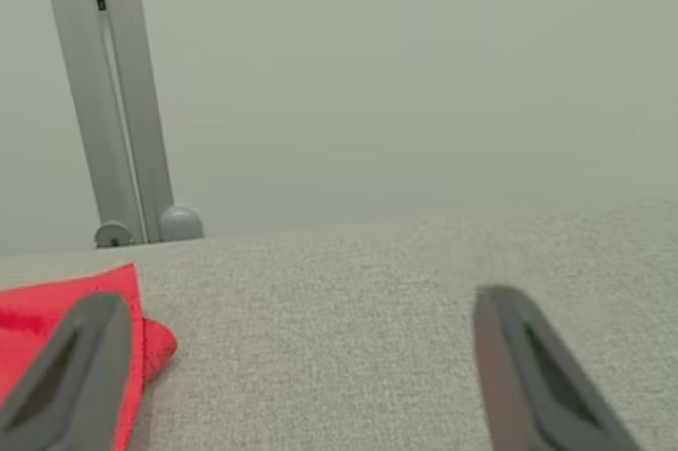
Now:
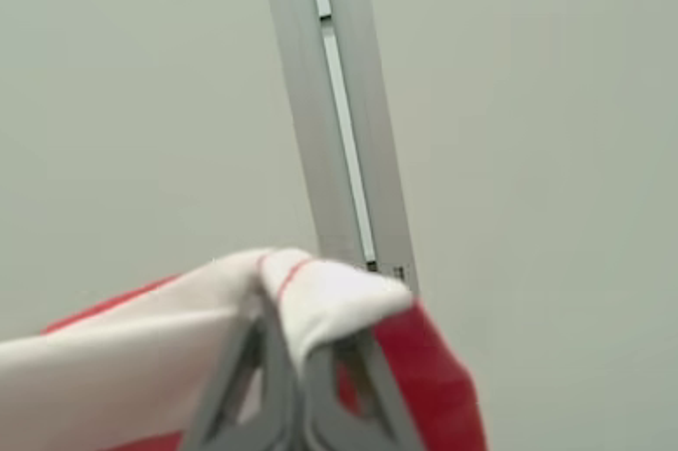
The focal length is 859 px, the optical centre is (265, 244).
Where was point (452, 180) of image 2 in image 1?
out of view
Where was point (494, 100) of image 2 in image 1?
out of view
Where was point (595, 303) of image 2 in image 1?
out of view
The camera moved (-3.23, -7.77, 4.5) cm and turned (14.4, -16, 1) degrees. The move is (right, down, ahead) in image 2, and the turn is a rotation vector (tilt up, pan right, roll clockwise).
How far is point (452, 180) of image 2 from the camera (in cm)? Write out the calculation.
Same point in image 1: out of view, so can't triangulate
Estimated depth ≈ 64.3 cm
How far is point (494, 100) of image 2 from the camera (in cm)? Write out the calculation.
Same point in image 1: out of view, so can't triangulate
Estimated depth ≈ 62.8 cm
